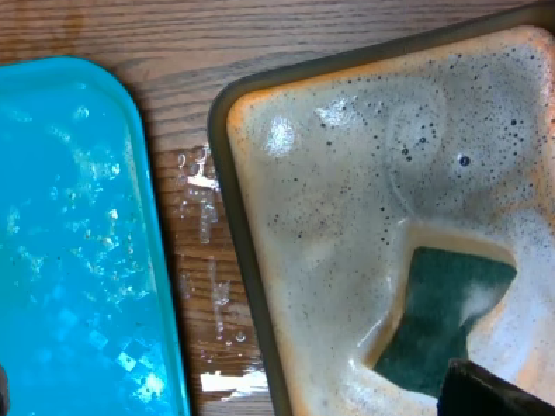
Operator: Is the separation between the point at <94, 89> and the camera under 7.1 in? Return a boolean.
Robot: false
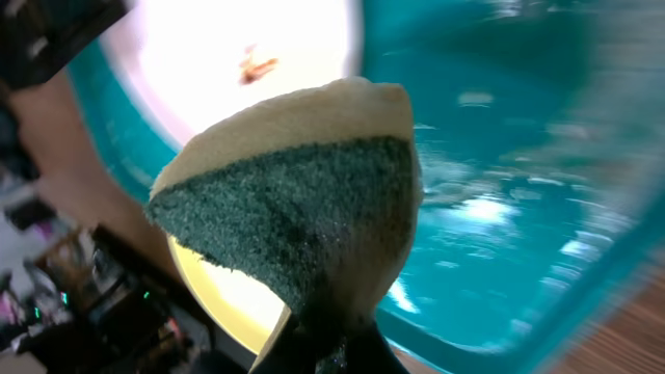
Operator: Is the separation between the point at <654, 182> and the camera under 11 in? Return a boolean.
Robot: true
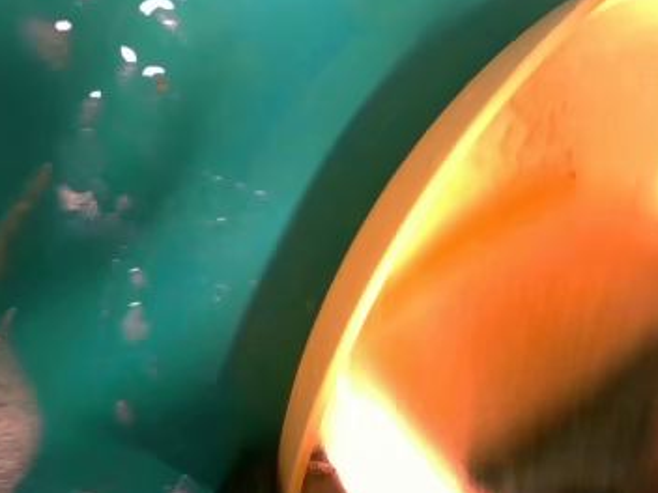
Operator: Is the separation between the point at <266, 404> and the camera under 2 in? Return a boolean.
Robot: false
